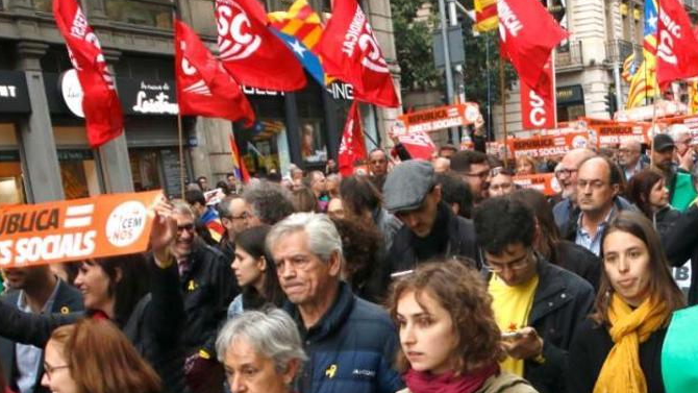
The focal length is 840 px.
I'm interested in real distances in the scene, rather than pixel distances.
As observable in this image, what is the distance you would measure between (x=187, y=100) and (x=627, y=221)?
5.74m

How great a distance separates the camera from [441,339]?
2606 mm

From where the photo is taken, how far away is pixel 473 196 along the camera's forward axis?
6421 mm

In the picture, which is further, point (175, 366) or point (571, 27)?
point (571, 27)

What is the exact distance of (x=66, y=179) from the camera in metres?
14.3

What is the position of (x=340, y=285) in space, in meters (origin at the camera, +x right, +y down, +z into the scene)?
(-0.04, 0.37, 3.51)

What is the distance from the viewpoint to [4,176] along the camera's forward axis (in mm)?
13295

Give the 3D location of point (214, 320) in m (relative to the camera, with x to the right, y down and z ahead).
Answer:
(-0.80, 0.74, 4.99)

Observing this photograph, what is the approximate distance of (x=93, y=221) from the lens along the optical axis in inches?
135

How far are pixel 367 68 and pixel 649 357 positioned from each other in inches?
258

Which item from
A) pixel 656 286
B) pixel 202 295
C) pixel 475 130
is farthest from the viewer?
pixel 475 130

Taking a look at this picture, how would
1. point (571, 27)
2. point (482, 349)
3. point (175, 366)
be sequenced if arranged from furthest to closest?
point (571, 27) → point (175, 366) → point (482, 349)

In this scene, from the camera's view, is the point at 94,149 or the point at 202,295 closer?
the point at 202,295

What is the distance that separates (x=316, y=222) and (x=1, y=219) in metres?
1.36

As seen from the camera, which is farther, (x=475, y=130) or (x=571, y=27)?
(x=571, y=27)

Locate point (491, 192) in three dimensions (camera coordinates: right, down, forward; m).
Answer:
(1.22, -0.04, 7.14)

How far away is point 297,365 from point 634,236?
1.38m

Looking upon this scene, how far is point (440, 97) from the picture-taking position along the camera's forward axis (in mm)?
34491

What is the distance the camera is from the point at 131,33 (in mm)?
15509

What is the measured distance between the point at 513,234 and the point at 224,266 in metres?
2.32

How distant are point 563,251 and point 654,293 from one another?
1058 millimetres

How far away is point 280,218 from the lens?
17.0 feet

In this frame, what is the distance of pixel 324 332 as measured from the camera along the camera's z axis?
3.32 m
